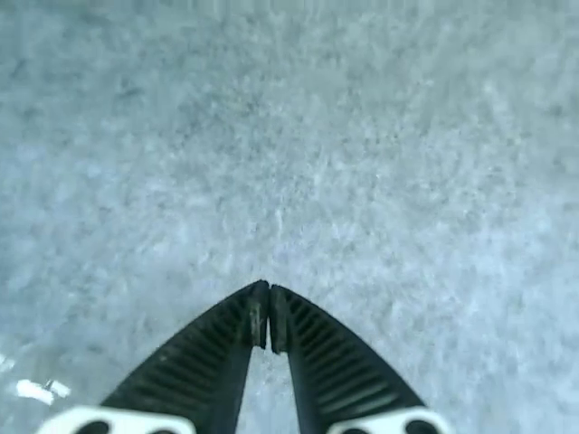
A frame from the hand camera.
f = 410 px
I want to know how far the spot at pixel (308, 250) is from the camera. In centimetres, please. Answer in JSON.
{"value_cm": 17.0}

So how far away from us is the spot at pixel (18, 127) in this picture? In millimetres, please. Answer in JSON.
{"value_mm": 157}

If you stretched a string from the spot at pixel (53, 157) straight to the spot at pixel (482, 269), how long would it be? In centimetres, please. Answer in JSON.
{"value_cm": 17.9}

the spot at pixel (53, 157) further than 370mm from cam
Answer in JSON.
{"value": false}

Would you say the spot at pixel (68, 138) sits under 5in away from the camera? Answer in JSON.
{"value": false}

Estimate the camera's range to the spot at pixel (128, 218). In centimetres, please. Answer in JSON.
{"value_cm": 16.7}

